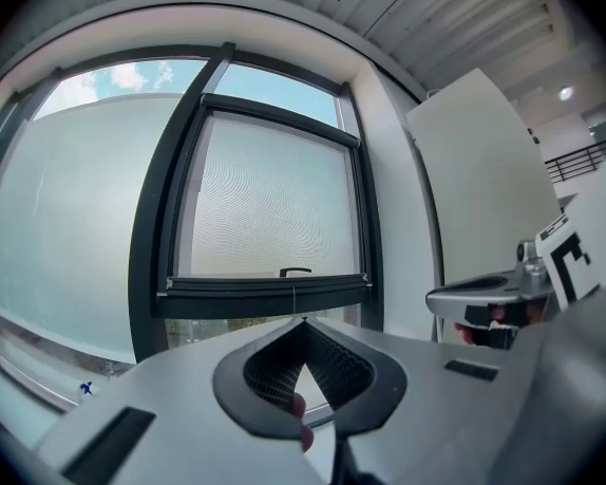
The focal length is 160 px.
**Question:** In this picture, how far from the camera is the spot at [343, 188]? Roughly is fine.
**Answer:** around 84 centimetres

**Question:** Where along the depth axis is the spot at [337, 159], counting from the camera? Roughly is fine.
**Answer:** around 86 centimetres

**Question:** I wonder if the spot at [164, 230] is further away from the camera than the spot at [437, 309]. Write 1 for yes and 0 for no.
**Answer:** 1

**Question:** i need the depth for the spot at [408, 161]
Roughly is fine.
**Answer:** around 59 centimetres

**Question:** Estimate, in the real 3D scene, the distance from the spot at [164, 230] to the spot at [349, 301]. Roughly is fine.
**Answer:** around 75 centimetres

